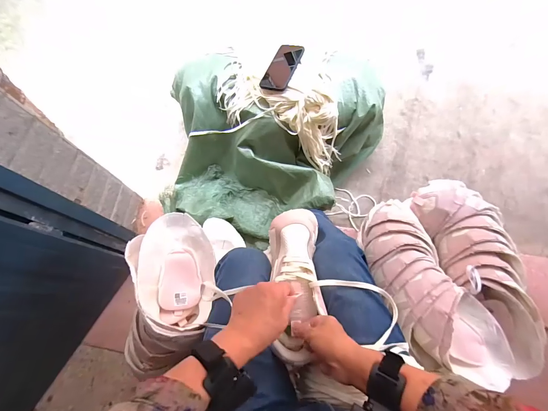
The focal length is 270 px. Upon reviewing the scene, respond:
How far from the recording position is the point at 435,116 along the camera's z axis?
1.170 metres

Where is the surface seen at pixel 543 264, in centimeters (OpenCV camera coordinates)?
(89.0, 19.4, 90.6)

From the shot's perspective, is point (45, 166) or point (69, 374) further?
point (69, 374)

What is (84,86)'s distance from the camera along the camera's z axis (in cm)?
159.2

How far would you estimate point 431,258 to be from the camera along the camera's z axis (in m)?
0.661

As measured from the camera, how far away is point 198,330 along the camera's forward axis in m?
0.476

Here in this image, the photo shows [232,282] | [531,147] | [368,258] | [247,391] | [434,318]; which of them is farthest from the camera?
[531,147]

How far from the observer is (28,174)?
23.22 inches

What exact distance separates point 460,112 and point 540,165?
0.353 m

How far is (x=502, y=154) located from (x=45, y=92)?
2340 mm

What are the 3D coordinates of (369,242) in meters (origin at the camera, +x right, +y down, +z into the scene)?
(0.252, 0.097, 0.723)

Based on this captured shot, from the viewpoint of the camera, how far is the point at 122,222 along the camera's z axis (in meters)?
0.910

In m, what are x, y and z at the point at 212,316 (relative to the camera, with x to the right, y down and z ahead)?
(-0.106, 0.190, 0.471)

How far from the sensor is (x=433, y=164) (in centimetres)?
106.8

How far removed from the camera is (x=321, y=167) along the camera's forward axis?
914 mm

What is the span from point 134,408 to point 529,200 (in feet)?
4.311

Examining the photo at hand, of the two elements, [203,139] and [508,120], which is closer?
[203,139]

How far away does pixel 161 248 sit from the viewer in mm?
560

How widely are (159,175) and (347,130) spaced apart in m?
0.729

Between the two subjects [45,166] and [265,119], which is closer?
[45,166]

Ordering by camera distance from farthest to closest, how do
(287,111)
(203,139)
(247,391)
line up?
(203,139) > (287,111) > (247,391)

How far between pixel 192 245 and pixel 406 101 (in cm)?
112.5

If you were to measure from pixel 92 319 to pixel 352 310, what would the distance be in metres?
0.808
